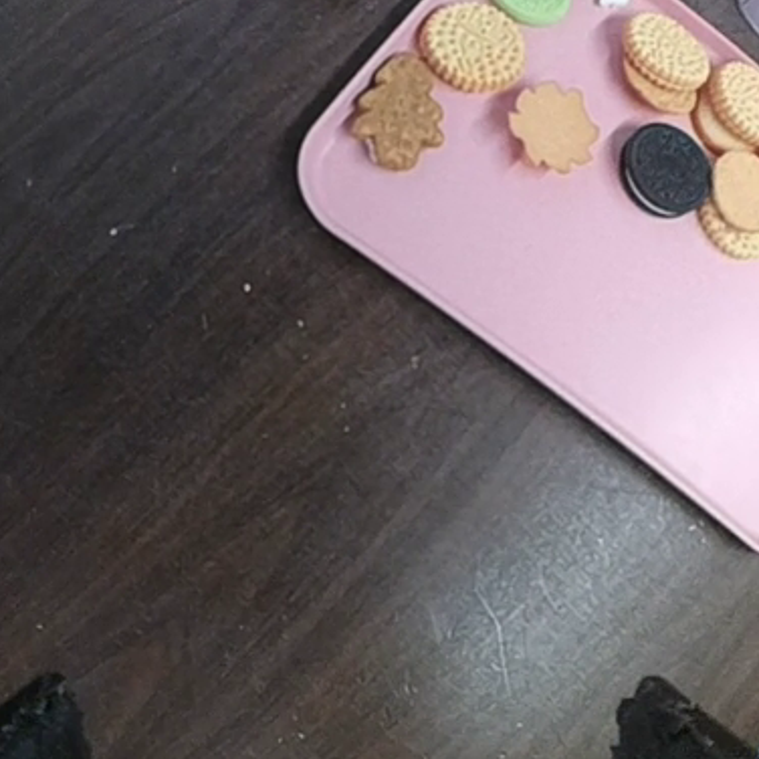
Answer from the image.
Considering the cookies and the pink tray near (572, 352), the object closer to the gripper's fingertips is the pink tray.
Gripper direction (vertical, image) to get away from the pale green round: down.
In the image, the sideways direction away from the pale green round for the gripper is left.
